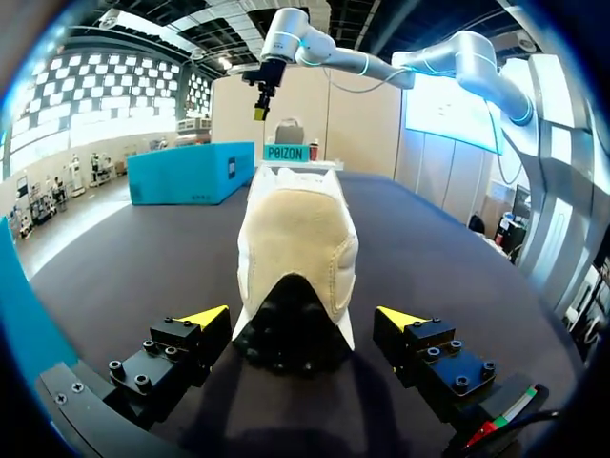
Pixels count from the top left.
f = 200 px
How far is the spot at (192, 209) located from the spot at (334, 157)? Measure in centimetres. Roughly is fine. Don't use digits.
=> two hundred three centimetres
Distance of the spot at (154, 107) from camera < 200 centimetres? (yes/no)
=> no
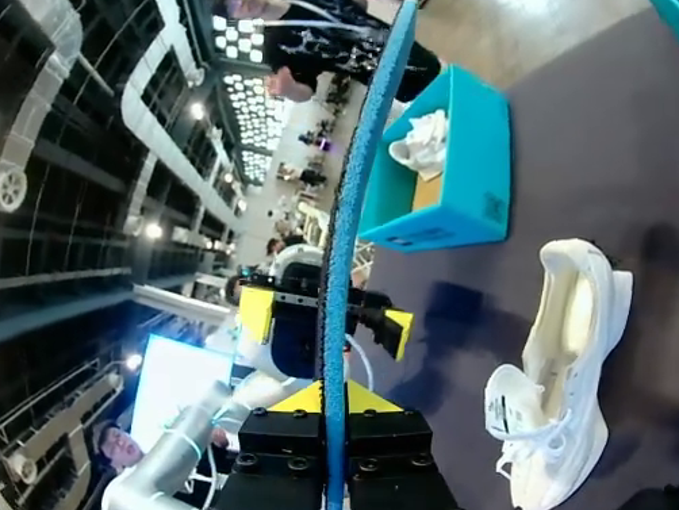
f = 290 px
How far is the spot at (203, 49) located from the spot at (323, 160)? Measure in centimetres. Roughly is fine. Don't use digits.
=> four hundred forty-three centimetres
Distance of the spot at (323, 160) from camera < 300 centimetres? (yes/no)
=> no
